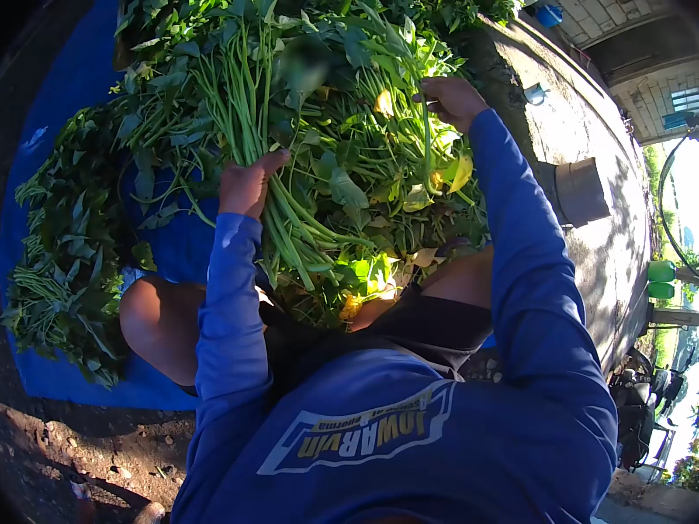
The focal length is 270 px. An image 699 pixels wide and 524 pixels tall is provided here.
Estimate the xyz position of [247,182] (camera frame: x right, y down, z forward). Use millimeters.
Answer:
(-127, -100, 307)

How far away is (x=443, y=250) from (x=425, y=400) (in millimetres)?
641

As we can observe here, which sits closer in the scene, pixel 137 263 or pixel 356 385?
pixel 356 385

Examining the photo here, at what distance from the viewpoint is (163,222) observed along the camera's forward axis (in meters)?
0.643

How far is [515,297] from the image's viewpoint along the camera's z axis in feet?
0.940

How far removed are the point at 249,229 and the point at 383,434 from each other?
0.907 ft

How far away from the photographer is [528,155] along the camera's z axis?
752mm

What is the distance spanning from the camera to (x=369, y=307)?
2.337 feet

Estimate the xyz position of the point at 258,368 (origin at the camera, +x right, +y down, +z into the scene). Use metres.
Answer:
(-0.121, 0.140, 0.324)

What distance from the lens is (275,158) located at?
0.333 meters

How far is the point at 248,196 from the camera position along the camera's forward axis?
12.01 inches

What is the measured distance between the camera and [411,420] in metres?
0.228

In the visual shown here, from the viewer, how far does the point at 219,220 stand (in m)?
0.305

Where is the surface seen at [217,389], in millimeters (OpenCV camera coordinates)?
(-169, 161, 284)

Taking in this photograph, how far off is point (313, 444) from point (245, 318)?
0.563 ft

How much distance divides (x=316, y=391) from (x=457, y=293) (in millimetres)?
321

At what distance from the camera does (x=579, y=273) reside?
833mm

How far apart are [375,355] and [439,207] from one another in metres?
0.524

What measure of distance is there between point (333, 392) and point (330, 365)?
0.153ft
